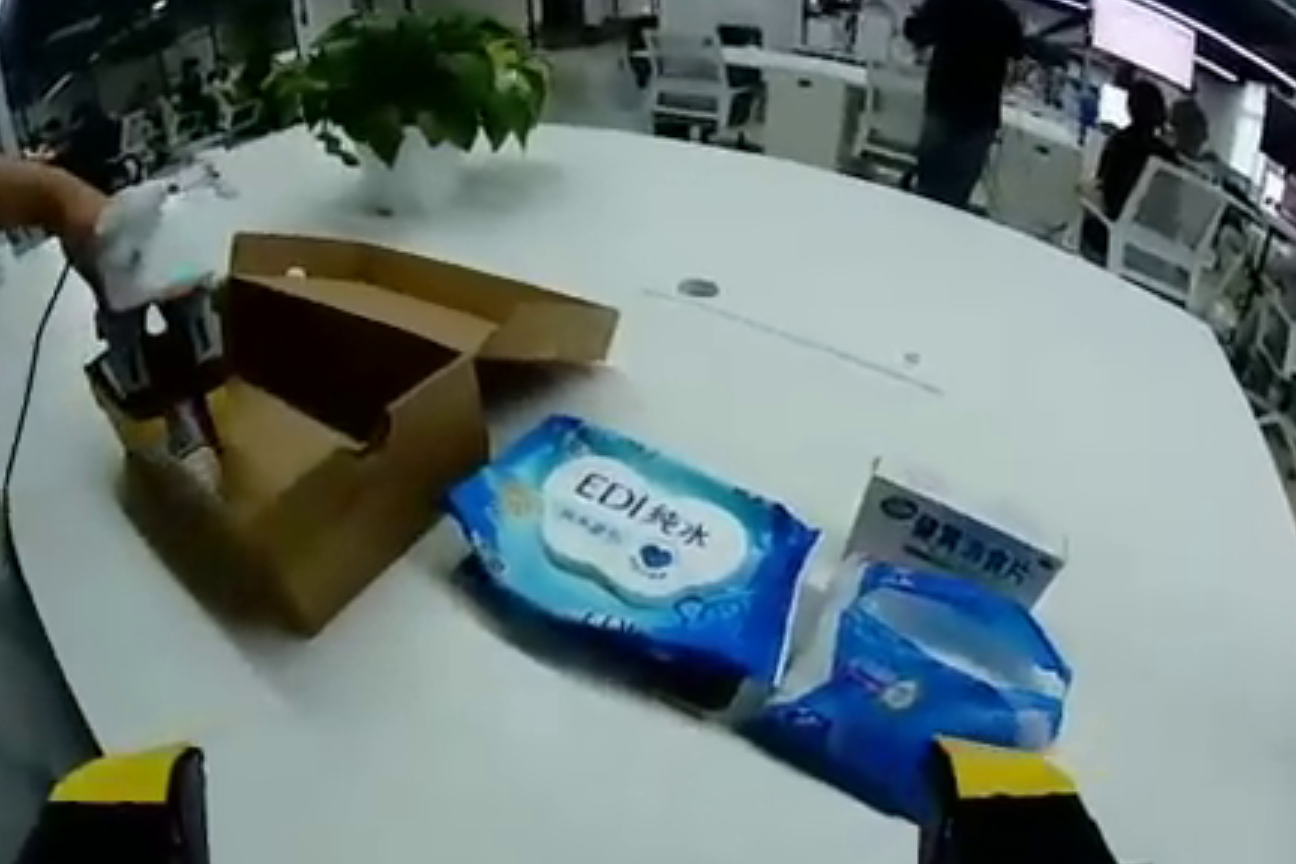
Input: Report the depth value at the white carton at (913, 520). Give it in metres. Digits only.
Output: 0.288
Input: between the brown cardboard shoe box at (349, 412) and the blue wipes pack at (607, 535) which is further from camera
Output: brown cardboard shoe box
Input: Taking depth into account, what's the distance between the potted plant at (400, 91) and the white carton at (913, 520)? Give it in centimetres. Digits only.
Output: 71.3
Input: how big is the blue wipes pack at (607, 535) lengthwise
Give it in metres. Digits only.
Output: 0.173
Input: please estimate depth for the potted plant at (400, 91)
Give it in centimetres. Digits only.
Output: 64.5
